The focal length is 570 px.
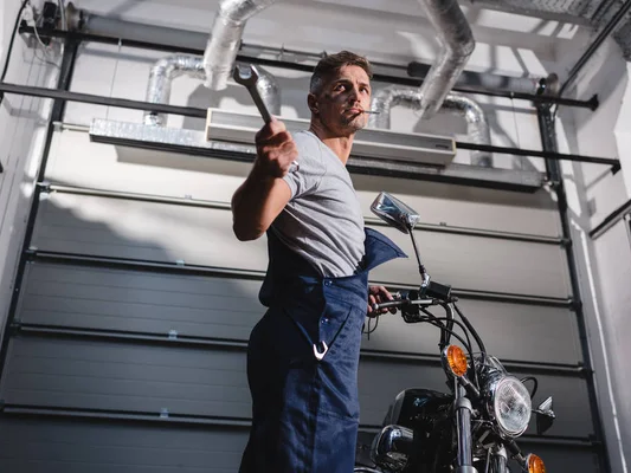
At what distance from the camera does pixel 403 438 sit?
212 centimetres

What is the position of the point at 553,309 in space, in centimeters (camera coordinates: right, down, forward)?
(191, 59, 462)

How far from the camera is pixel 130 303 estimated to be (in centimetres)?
402

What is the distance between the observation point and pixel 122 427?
3.70 m

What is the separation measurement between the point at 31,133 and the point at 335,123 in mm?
3585

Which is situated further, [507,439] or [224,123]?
[224,123]

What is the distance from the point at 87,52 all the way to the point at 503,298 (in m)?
3.99

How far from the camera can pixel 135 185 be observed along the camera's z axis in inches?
171

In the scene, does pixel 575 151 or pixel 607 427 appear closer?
pixel 607 427

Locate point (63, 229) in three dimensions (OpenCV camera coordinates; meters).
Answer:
(-1.84, -0.05, 4.12)

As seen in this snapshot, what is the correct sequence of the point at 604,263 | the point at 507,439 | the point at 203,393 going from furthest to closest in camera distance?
the point at 604,263
the point at 203,393
the point at 507,439

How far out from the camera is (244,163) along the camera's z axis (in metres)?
4.54

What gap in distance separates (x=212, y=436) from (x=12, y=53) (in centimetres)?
305

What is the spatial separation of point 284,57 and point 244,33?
1.40ft

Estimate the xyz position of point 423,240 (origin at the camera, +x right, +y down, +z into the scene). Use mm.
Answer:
(875, 34, 4645)

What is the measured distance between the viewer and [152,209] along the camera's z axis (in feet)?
14.1

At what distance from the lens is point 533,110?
18.0 feet

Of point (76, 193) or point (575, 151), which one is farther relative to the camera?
point (575, 151)

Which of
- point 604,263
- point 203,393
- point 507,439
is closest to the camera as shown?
point 507,439

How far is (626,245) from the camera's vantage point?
14.5 feet

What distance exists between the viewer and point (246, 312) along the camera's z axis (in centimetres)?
415

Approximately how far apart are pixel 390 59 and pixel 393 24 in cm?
39

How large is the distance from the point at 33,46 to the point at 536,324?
15.0ft
